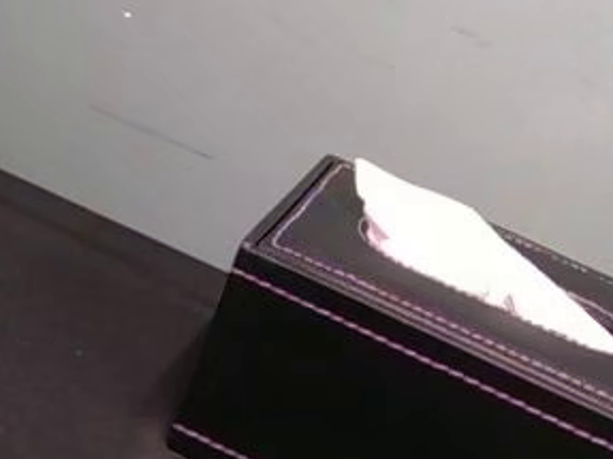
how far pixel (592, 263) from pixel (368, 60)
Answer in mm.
234 mm
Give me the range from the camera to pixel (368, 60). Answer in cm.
66.0 cm
